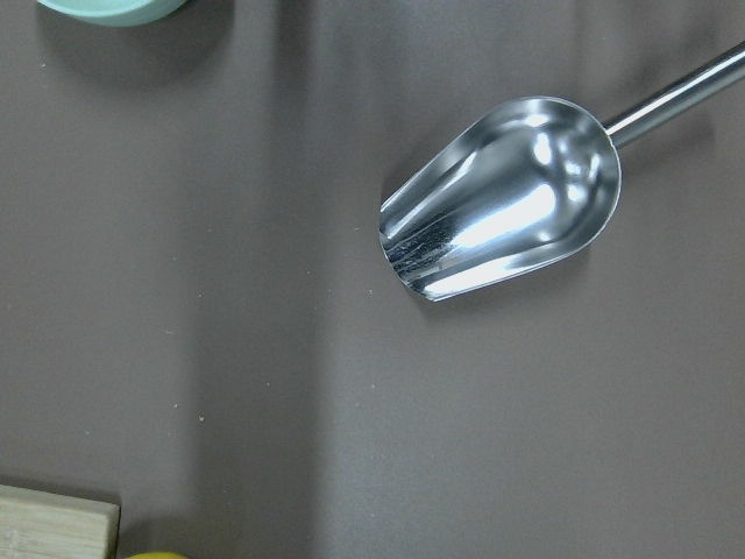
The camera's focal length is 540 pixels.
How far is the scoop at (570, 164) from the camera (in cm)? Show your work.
Actual size ≈ 8.8 cm
Edge pixels: (546, 97), (596, 236)
Apparent size = √((596 − 546)² + (236 − 97)²) = 148 px
Distance = focal length × actual size / apparent size = 540 × 8.8 / 148 = 32.1 cm
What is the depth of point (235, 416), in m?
0.364
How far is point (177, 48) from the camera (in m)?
0.361
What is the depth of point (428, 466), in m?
0.362
